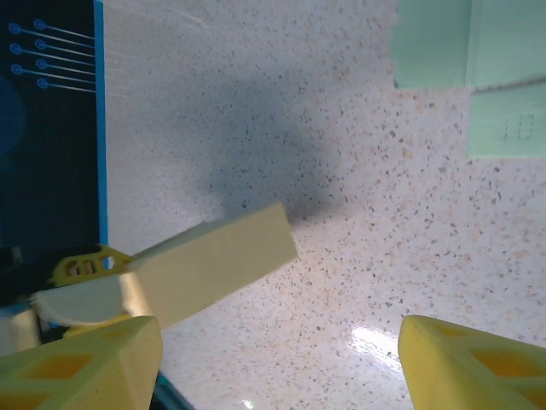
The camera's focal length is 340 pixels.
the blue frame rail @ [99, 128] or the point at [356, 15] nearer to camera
the point at [356, 15]

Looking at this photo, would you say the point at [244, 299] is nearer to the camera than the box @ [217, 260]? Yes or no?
no

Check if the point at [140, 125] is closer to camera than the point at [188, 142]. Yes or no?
no

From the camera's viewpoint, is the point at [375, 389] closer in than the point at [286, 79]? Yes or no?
yes

